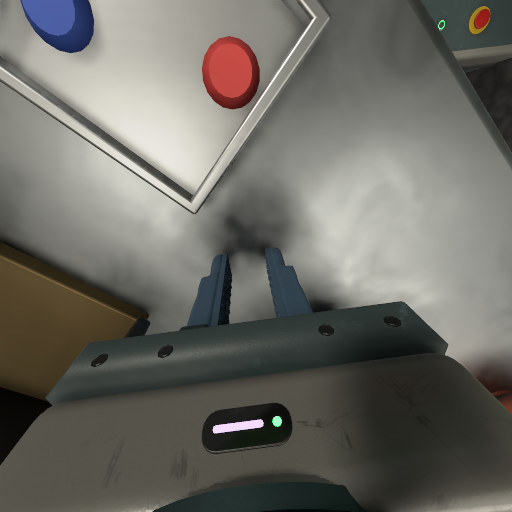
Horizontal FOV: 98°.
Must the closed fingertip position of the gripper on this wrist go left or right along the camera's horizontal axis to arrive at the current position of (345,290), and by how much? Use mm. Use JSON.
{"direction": "right", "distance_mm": 79}

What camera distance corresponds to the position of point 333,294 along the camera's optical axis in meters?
0.182

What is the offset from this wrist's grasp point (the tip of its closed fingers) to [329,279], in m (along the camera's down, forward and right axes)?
(0.013, 0.011, 0.064)

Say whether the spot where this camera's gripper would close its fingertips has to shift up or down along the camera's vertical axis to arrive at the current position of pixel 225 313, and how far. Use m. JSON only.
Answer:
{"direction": "down", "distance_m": 0.024}

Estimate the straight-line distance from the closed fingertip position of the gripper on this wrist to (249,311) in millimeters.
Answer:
46

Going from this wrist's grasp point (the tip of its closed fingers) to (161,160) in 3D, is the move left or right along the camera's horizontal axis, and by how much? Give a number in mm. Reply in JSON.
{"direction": "left", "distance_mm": 47}

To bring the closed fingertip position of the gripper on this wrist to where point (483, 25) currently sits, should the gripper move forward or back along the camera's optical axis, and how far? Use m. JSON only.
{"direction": "forward", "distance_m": 0.351}

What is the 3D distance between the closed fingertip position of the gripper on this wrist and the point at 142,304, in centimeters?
9.1

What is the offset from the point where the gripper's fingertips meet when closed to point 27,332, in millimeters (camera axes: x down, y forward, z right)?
(52, 0, -164)

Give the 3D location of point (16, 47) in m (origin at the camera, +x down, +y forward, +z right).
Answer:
(-0.093, 0.099, -0.107)

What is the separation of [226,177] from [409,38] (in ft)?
0.383

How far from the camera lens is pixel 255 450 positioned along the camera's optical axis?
0.142 feet

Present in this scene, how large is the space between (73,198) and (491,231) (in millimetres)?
290

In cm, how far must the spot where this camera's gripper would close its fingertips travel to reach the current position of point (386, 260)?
10.6

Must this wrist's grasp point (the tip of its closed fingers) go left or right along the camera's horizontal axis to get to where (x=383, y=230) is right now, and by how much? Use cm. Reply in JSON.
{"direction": "right", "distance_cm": 9.7}

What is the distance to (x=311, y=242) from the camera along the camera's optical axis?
159 mm

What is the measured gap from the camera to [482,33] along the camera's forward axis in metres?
0.529

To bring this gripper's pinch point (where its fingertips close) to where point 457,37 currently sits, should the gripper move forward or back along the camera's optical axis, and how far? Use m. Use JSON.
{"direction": "forward", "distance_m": 0.365}

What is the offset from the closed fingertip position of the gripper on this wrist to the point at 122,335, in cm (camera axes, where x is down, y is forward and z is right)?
(5.6, 0.7, -9.7)

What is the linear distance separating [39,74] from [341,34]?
14.6cm
